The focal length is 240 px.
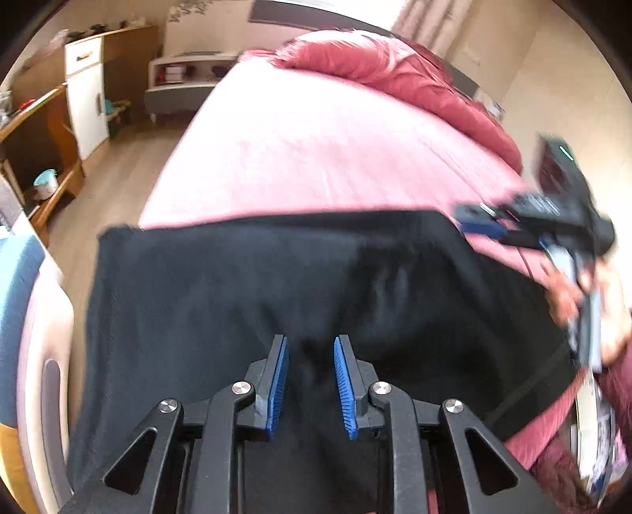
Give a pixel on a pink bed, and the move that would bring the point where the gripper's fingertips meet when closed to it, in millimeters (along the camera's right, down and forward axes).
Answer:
(316, 150), offset (8, -196, 156)

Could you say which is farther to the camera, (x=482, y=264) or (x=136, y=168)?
(x=136, y=168)

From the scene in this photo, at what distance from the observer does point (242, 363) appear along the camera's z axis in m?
0.127

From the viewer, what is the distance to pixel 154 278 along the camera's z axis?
13.1 cm

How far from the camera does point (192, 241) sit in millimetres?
148

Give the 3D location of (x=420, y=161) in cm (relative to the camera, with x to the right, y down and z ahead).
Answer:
(19.8, -20.6, 37.1)

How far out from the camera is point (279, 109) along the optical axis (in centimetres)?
35.2

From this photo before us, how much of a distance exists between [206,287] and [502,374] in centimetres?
26.1

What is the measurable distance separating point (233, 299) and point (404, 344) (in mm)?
113

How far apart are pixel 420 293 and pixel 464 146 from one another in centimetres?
82.5

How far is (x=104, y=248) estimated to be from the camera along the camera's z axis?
0.421ft

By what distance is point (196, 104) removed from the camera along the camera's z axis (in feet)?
3.306

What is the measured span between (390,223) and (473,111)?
4.273 feet

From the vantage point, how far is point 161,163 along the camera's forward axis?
2.843ft

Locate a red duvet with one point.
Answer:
(395, 71)

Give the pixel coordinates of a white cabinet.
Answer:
(85,91)

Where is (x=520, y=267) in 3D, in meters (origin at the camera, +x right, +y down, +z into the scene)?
(0.340, -0.014, 0.286)

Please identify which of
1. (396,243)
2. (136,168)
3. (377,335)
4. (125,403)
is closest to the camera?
(125,403)

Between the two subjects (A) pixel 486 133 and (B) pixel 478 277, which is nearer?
(B) pixel 478 277

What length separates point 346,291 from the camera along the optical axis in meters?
0.154
